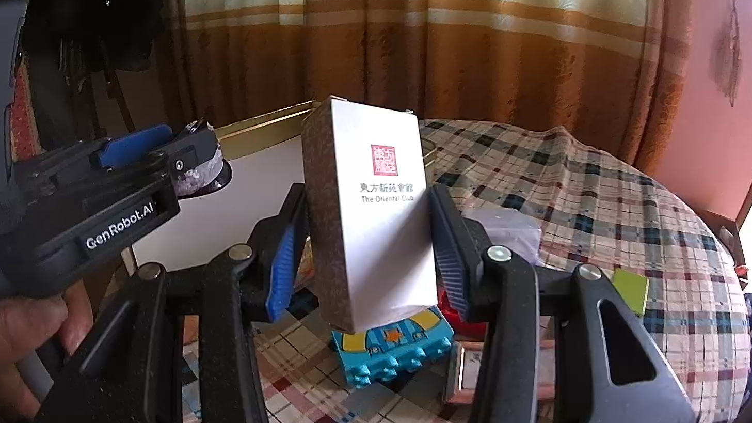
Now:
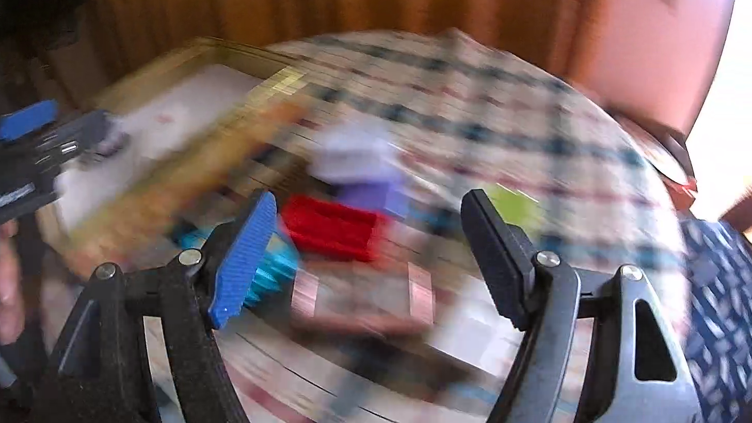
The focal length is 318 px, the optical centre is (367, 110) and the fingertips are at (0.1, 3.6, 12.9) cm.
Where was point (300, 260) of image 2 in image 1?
[454, 338]
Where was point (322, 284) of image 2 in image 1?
[475, 361]
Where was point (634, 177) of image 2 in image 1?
[713, 259]
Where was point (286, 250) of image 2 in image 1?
[439, 326]
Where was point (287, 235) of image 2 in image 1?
[440, 311]
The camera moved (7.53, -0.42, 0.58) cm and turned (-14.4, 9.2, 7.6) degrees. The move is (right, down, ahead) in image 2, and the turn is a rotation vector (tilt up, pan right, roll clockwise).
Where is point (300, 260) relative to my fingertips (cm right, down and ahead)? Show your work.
Same point in image 1: (454, 338)
Lens distortion: too large to triangulate
Estimated depth ≈ 17.4 cm
Right of the camera ≈ -4.0 cm
Down from the camera ≈ 9.1 cm
Offset = (right, down, depth) − fingertips = (-4.0, 9.1, 17.4) − (0.1, 3.6, 12.9) = (-4.1, 5.5, 4.5) cm
Is that point where the fingertips would close? no
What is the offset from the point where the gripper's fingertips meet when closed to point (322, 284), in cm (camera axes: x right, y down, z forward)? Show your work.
Same point in image 1: (475, 361)
Lens distortion: too large to triangulate
Estimated depth ≈ 15.6 cm
Right of the camera ≈ -2.5 cm
Down from the camera ≈ 9.7 cm
Offset = (right, down, depth) − fingertips = (-2.5, 9.7, 15.6) − (0.1, 3.6, 12.9) = (-2.6, 6.1, 2.7) cm
Is that point where the fingertips would close? no
